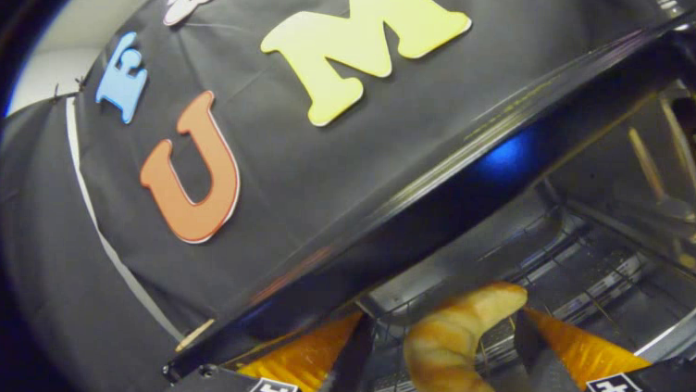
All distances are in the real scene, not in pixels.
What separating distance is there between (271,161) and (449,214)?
0.506 m

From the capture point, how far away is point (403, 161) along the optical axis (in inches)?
18.71

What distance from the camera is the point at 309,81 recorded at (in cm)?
51.1

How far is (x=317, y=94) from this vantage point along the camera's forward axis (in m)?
0.508

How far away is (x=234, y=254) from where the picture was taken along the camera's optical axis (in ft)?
1.934

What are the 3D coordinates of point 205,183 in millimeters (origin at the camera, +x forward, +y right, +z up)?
(592, -314, 32)

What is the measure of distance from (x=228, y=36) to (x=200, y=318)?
0.770 metres

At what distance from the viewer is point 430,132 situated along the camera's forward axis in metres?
0.458

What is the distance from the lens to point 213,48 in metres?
0.562

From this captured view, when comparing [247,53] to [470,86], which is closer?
[470,86]

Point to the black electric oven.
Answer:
[638,167]

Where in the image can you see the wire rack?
[582,269]

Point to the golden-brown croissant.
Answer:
[448,352]

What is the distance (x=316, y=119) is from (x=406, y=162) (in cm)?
18.3

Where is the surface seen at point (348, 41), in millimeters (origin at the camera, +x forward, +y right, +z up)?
(486, -20, 322)

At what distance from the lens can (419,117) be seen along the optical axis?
0.461m

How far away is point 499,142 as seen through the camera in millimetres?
62

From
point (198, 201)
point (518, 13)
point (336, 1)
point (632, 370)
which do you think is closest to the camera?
point (632, 370)

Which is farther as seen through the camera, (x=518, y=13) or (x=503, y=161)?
(x=518, y=13)

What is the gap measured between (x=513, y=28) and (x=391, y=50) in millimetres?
225
